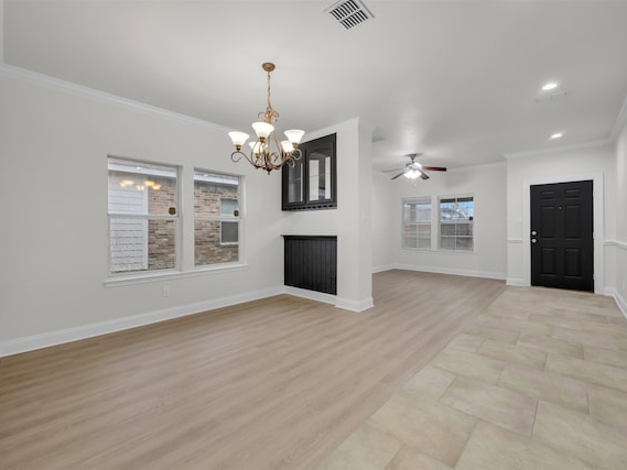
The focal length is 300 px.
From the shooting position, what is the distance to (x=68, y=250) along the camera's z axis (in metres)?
3.26

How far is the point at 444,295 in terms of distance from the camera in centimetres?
551

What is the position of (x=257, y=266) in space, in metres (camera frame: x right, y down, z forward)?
(-0.96, 0.54, 5.18)

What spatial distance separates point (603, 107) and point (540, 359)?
3.47 meters

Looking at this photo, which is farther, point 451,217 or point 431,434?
point 451,217

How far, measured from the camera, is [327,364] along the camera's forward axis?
2.73 m

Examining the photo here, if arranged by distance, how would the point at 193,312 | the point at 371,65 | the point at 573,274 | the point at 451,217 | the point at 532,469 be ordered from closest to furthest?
the point at 532,469
the point at 371,65
the point at 193,312
the point at 573,274
the point at 451,217

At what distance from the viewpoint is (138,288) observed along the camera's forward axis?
3.78 meters

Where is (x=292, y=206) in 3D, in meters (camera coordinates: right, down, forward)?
(-0.37, -0.50, 5.34)

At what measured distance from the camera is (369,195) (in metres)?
4.68

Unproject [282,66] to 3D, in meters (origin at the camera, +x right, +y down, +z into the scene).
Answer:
(-0.30, -1.64, 2.95)

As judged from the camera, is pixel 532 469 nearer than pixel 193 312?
Yes

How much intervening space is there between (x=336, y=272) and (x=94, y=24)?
3907 millimetres

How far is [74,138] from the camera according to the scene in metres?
3.30

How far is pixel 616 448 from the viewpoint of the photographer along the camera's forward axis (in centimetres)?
171

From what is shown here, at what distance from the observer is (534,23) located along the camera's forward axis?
2382 millimetres

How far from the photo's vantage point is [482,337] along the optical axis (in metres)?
3.39

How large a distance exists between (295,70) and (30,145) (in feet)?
9.09

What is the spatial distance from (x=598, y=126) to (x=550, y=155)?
1.30m

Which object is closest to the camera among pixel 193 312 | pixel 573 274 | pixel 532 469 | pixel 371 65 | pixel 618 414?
pixel 532 469

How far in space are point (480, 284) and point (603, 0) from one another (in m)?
5.40

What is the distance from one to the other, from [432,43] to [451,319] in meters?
3.22

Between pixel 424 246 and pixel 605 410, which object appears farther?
pixel 424 246
